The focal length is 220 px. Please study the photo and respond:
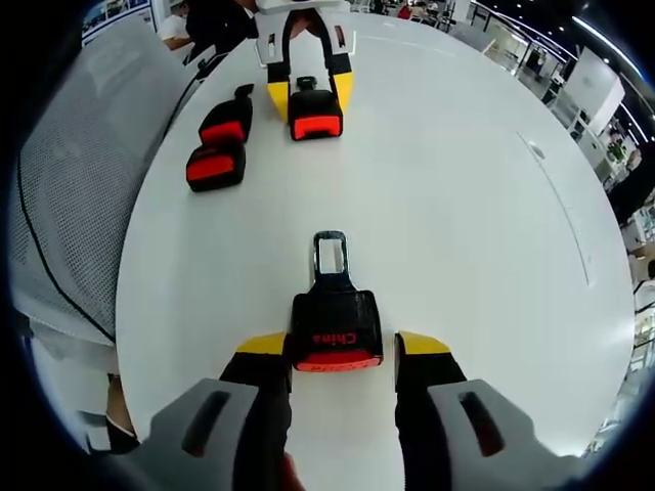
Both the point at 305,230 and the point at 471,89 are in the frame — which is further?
the point at 471,89

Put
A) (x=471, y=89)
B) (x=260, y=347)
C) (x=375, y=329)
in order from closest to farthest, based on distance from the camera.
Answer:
1. (x=260, y=347)
2. (x=375, y=329)
3. (x=471, y=89)

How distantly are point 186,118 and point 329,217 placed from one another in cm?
27.8

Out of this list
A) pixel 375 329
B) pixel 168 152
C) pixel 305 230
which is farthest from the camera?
pixel 168 152

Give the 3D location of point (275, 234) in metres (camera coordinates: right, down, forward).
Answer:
(-0.044, -0.008, 0.157)

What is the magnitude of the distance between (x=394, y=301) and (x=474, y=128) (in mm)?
294

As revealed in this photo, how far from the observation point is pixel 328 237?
15.2 cm

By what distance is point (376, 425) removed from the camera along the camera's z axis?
108 mm

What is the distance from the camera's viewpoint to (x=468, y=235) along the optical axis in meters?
0.168

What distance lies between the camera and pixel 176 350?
0.378ft

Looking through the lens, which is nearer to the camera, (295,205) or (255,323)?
(255,323)

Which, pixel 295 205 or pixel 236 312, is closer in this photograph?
pixel 236 312

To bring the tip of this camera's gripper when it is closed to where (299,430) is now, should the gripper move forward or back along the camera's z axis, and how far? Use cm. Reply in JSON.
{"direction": "back", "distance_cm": 2.2}

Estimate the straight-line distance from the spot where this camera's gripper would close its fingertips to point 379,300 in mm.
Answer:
40

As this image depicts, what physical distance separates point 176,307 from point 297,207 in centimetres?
12.5

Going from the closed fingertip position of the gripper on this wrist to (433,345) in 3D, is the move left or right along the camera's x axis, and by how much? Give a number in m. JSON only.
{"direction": "right", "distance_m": 0.042}

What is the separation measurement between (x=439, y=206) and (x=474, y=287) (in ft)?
0.256

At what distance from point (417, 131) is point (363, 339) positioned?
232 millimetres

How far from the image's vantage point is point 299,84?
0.765ft

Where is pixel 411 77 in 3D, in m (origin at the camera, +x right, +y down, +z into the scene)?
(0.140, -0.306, 0.289)

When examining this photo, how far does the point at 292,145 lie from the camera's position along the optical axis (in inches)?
7.67

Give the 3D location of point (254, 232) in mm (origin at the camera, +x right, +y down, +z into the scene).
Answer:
(-61, -10, 156)

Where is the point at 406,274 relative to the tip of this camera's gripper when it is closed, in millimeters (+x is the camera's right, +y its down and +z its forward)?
(48, -41, 25)

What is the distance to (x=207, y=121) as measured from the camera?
16.4 centimetres

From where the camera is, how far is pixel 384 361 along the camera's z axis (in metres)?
0.126

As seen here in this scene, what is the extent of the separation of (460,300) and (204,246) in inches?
8.05

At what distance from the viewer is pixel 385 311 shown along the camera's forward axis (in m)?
0.140
